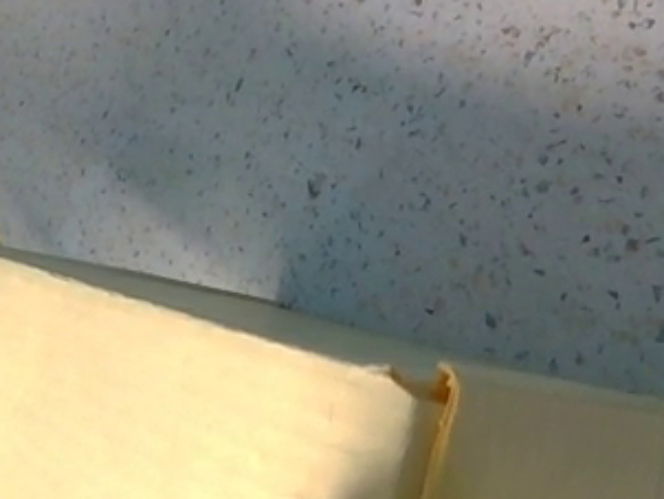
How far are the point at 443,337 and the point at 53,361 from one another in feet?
0.344

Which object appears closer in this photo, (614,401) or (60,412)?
(614,401)

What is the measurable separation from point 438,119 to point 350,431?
0.511 feet

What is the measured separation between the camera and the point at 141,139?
1.157 feet

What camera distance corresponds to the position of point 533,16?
220 millimetres

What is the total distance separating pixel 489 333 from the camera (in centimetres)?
21.0

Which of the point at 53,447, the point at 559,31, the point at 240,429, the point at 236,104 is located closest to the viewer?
the point at 240,429

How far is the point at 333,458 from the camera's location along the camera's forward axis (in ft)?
0.312

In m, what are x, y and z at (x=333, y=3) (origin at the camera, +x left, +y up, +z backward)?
(-0.001, 0.081, -0.281)

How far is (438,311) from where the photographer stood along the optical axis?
0.732ft

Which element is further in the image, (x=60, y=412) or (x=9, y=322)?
(x=9, y=322)

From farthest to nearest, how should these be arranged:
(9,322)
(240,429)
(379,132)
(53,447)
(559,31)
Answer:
1. (379,132)
2. (559,31)
3. (9,322)
4. (53,447)
5. (240,429)

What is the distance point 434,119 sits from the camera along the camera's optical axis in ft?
0.781

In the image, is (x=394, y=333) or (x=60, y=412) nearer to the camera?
(x=60, y=412)

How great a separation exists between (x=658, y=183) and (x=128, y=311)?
118mm

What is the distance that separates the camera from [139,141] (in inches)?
13.92

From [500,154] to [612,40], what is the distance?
3.9 centimetres

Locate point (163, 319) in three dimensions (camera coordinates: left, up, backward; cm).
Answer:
(2.3, -1.0, -12.4)

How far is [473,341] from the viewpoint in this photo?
21.3 cm

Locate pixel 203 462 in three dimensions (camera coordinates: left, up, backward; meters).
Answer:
(0.016, -0.027, -0.111)

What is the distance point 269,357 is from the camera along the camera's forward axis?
4.13 inches

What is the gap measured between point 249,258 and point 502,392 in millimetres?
195

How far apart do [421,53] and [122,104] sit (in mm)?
169
